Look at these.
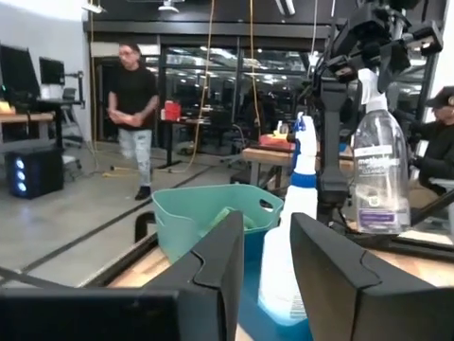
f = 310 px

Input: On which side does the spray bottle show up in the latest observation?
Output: right
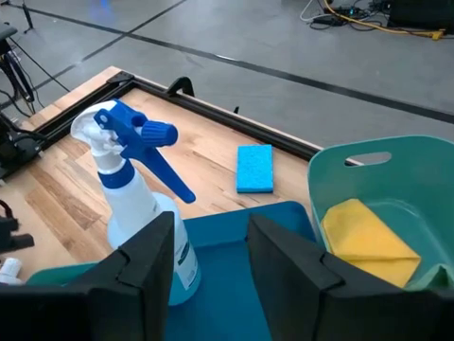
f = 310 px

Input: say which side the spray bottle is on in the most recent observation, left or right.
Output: left
